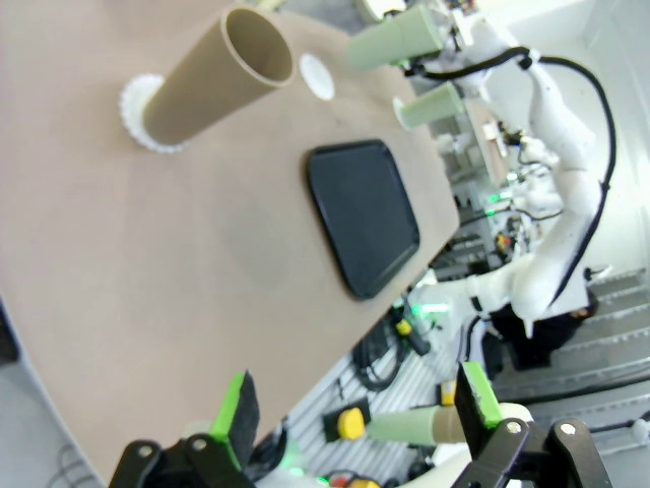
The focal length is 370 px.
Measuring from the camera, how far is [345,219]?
0.624 m

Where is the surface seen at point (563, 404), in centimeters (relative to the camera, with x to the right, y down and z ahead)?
(224.4, 138.8, 265.2)

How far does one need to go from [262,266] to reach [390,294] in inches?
11.76

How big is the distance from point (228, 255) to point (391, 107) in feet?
2.245

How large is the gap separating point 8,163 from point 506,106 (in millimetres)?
4419

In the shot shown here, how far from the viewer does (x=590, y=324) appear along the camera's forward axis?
300.7 cm

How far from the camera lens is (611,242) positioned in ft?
10.305

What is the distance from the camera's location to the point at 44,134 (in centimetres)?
26.8

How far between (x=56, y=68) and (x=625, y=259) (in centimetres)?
465.8

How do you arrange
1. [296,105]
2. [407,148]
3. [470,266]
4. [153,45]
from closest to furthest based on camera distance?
[153,45] < [296,105] < [407,148] < [470,266]

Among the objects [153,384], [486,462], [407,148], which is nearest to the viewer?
[486,462]

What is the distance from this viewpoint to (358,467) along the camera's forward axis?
29.28 inches

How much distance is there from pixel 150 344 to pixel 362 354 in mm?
561

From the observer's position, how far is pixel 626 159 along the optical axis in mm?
2849

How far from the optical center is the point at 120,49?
36.5cm

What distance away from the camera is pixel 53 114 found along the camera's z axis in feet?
0.912

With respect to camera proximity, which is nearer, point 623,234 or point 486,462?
point 486,462

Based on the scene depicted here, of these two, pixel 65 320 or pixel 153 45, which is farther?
pixel 153 45

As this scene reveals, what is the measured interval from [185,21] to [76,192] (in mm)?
361

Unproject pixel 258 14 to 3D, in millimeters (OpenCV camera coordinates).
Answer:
(-54, -216, 286)

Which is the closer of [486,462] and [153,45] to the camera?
[486,462]

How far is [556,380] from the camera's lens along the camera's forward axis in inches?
114.01

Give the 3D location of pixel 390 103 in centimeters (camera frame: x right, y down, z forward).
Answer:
(19.3, -39.5, 91.3)
